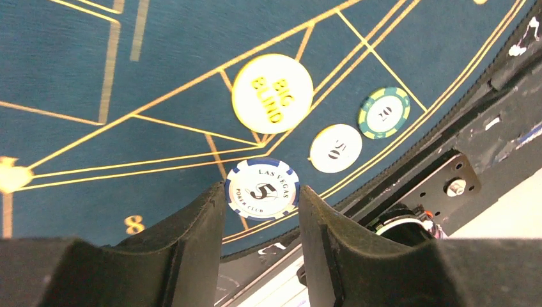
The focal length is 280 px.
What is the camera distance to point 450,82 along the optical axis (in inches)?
7.94

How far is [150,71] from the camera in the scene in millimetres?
153

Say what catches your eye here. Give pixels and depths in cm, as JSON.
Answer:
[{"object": "round dark-blue mat", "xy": [96, 71], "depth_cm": 14.7}, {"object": "blue-and-white poker chip", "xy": [262, 184], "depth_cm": 14.4}, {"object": "yellow Big Blind disc", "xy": [272, 93], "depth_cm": 17.0}]

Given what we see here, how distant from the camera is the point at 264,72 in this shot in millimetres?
164

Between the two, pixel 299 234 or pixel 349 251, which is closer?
pixel 349 251

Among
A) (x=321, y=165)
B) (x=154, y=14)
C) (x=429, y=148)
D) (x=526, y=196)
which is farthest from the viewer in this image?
(x=526, y=196)

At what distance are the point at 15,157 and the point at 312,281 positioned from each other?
0.18 m

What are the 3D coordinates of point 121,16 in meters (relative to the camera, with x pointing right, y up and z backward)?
(-0.073, 0.070, -0.137)

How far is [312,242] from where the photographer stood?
4.07 inches

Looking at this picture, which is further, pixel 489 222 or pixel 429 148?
pixel 489 222

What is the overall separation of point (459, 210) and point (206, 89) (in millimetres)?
289

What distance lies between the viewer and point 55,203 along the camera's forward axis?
180mm

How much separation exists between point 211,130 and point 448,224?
279 millimetres

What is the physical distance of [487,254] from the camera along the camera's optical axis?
0.03 meters

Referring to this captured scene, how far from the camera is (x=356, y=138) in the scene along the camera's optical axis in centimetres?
20.6

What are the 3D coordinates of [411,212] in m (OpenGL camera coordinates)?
(0.140, -0.054, -0.265)

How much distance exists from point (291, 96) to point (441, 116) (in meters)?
0.13

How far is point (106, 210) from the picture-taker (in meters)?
0.19
